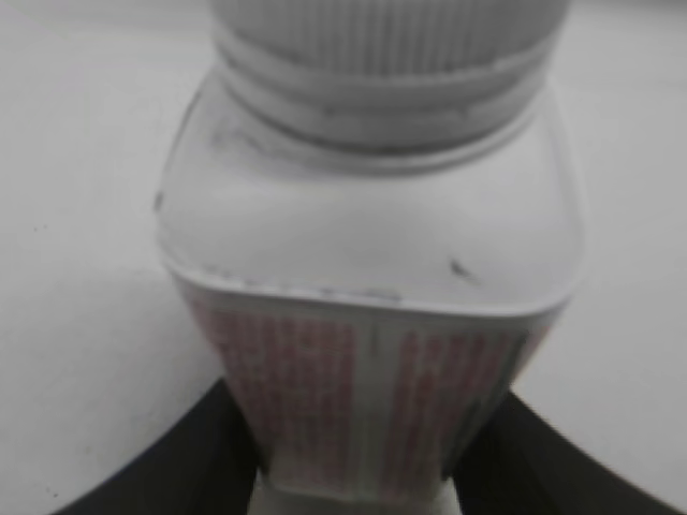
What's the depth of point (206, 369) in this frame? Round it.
around 13 cm

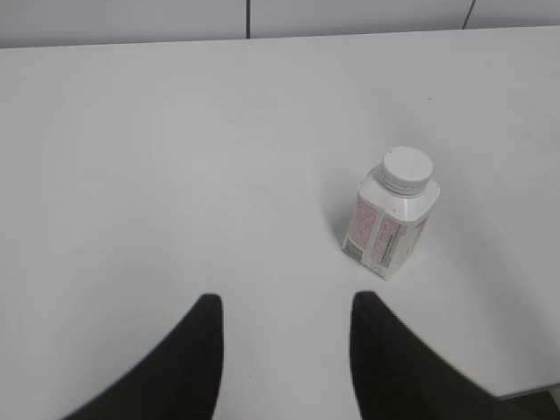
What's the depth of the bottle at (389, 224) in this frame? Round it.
around 34 cm

